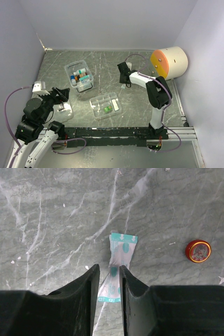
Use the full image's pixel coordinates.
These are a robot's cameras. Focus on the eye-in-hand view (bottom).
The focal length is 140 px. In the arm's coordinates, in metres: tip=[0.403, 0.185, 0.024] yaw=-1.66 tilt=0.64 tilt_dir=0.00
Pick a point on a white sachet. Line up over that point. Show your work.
White sachet: at (122, 248)
Spot straight below the gripper: (112, 262)
Offset right in the picture ≈ 0.012 m
Offset up in the picture ≈ 0.017 m
Picture right, in the arm's axes = (cos(yaw), sin(yaw)) = (cos(-1.66), sin(-1.66)) = (-0.089, -0.996)
Picture up, in the arm's axes = (-sin(yaw), cos(yaw)) = (0.996, -0.089)
Move = offset right × picture right + offset up × picture up = 0.012 × (-0.089, -0.996) + 0.017 × (0.996, -0.089) = (0.016, -0.013) m
Target = tip + move = (0.403, 0.185) + (0.016, -0.013) = (0.419, 0.172) m
Distance to move = √(0.016² + (-0.013)²) = 0.021 m
Lined up before moving (within 0.02 m)? 0.021 ≥ 0.02, so no
